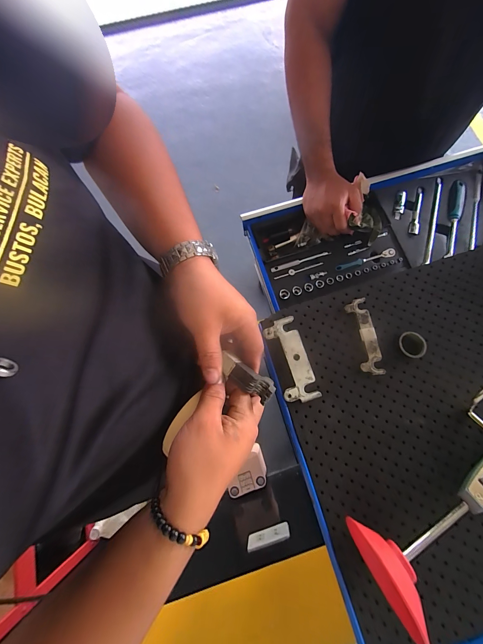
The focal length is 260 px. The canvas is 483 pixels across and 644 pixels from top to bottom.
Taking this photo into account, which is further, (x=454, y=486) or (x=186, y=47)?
(x=186, y=47)

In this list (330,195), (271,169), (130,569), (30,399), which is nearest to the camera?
(30,399)

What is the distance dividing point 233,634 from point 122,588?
505 millimetres

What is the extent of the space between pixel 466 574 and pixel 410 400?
8.37 inches

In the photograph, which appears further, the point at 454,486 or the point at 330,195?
the point at 330,195

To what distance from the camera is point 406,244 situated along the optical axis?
51.3 centimetres

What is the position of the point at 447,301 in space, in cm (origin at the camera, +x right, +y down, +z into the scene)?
(34.5, -3.6, 40.8)

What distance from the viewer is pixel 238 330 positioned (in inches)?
11.27

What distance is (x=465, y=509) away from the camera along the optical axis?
0.323 metres

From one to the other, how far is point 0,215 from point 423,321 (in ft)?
1.657

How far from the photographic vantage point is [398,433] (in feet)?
1.259

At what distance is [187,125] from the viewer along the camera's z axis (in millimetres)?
1741

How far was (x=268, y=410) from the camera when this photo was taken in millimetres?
1234

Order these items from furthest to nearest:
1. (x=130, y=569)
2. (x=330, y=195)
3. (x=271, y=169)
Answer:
(x=271, y=169), (x=330, y=195), (x=130, y=569)

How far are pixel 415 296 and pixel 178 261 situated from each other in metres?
0.383

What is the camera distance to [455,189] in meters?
0.517

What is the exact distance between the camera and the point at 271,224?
0.561 m

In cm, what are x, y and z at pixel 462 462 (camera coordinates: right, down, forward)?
(31.7, 19.6, 36.8)

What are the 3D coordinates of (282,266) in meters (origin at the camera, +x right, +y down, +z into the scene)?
(0.090, -0.119, 0.533)

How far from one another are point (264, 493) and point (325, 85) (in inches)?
50.29

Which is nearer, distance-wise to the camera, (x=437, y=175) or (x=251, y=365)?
(x=251, y=365)

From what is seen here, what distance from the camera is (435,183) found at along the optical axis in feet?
1.729

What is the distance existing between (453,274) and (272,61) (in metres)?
2.131
